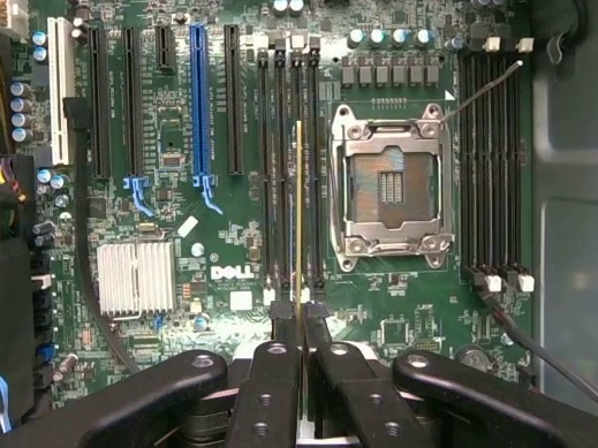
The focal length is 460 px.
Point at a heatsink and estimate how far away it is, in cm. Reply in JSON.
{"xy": [135, 276], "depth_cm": 27.6}
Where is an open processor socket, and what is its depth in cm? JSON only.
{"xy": [387, 183], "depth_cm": 28.2}
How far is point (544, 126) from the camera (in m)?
0.281
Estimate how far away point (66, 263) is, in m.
0.281
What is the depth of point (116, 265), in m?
0.275
